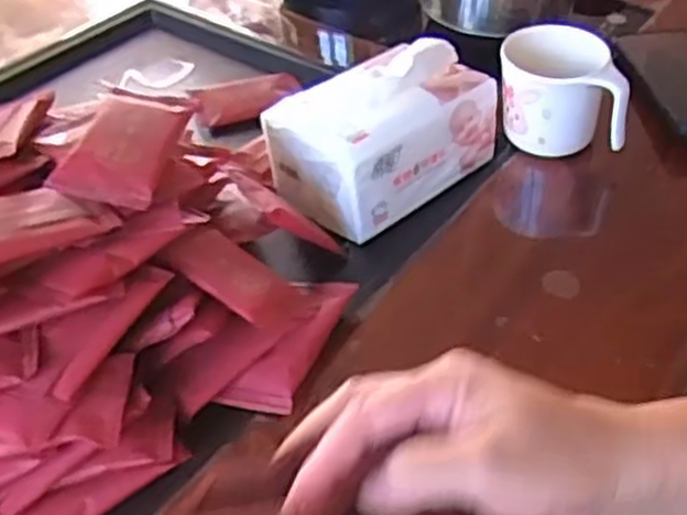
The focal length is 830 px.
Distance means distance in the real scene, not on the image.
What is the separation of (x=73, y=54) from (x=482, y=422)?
0.589 meters

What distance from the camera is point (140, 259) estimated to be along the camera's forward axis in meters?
0.450

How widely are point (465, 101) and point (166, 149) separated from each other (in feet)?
0.657

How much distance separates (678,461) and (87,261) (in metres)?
0.298

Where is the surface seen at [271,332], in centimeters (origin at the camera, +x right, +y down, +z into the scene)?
(-3.7, 4.1, 46.7)

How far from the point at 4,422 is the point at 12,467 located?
0.070 feet

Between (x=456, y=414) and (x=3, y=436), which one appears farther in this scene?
(x=3, y=436)

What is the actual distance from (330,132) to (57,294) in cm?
18.5

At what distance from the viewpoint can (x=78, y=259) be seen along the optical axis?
44.1 cm

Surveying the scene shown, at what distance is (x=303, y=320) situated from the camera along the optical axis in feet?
1.559

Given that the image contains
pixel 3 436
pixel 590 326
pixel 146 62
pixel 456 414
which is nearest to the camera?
pixel 456 414

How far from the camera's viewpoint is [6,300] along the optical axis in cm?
43.7

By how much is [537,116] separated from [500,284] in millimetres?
133

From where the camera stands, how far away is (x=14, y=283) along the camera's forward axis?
43.9 cm

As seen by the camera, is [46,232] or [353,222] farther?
[353,222]

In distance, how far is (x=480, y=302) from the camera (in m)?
0.498

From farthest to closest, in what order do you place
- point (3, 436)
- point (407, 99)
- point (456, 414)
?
1. point (407, 99)
2. point (3, 436)
3. point (456, 414)

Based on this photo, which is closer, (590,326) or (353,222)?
(590,326)

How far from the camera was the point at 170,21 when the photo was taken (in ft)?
2.589

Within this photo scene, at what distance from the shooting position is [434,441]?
1.041ft

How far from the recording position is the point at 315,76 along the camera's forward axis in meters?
0.726

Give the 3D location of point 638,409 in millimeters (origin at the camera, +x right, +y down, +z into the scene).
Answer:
(124, 65, 336)

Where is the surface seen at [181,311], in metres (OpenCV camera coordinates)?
(-0.080, 0.028, 0.446)
